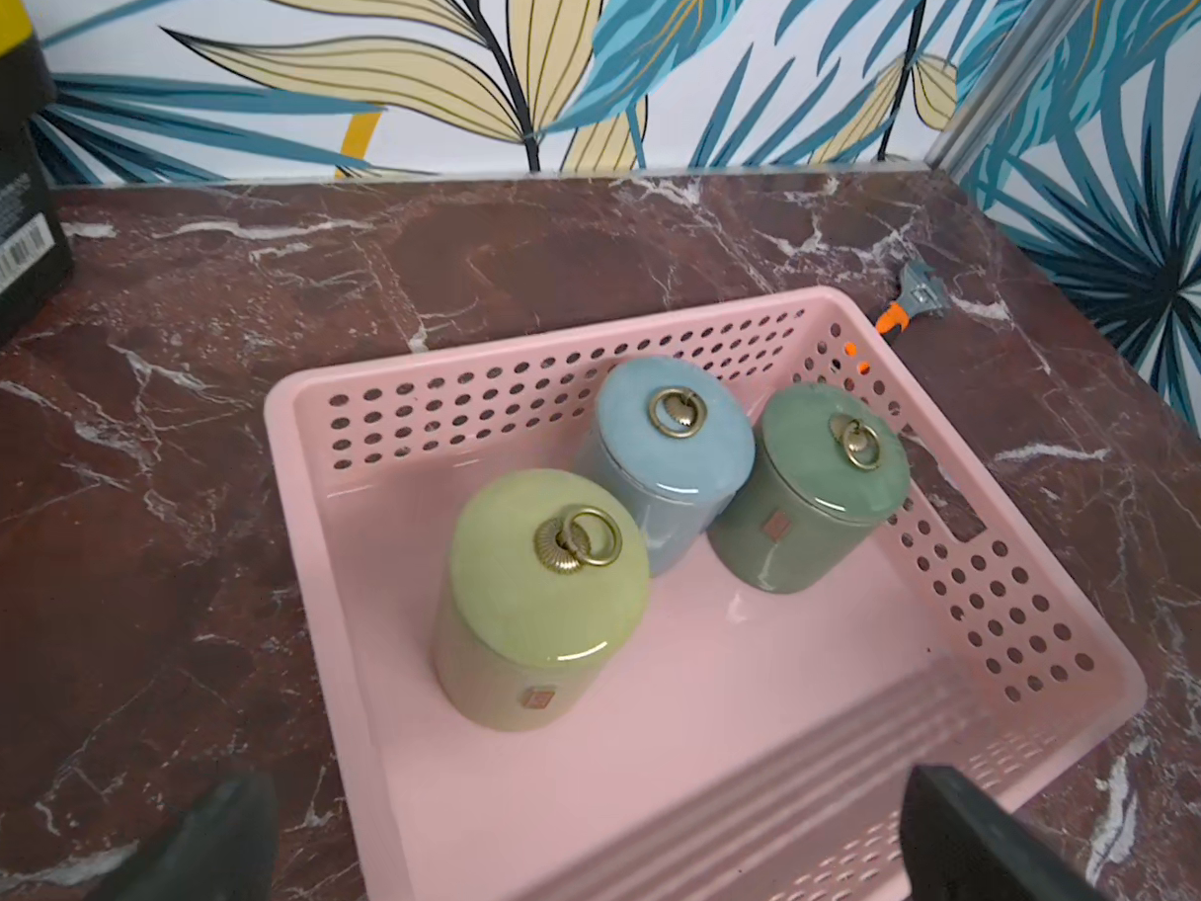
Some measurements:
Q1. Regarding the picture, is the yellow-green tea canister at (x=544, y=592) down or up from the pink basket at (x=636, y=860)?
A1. up

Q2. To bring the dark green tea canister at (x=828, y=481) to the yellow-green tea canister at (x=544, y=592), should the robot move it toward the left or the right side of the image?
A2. left

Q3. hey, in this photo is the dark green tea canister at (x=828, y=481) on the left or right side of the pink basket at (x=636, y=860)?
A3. right

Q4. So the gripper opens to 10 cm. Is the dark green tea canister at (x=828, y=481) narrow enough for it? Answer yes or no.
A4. yes

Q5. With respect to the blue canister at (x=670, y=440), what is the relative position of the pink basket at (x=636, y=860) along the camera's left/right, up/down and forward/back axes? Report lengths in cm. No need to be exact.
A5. left by 2 cm, down by 17 cm, back by 1 cm

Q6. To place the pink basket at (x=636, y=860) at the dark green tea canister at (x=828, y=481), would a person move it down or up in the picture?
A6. up

